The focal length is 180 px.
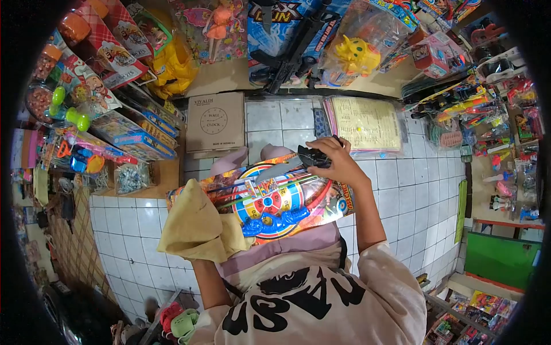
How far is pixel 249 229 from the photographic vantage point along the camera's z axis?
373 mm

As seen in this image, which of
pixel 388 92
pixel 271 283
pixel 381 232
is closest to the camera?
pixel 271 283

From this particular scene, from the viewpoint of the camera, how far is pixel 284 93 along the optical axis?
0.969 meters

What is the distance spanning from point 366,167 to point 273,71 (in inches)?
31.22

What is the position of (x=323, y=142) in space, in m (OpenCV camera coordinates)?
(0.093, -0.077, 0.371)

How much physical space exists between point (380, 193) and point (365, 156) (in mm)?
269

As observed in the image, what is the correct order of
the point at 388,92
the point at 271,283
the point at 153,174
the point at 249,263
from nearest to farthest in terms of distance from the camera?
the point at 271,283 < the point at 249,263 < the point at 153,174 < the point at 388,92

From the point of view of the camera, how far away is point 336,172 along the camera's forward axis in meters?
0.350

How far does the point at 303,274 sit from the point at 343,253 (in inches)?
6.69

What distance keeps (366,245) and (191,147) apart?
2.869 ft

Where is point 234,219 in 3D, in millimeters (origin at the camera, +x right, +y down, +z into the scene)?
(-98, 88, 364)

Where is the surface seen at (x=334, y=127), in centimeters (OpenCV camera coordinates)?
(31.7, -29.7, 97.9)

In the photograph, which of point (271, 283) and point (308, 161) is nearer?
point (271, 283)

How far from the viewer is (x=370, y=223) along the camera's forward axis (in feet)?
1.104

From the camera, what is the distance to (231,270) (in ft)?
1.263

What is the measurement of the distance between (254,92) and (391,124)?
0.911 m

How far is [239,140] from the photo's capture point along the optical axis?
0.879 meters

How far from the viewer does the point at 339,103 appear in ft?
3.181

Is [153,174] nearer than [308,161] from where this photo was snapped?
No

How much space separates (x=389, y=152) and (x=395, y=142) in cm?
8.6

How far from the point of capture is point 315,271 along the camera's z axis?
29.0cm

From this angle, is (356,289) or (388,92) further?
(388,92)

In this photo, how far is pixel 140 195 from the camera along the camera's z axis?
726 mm
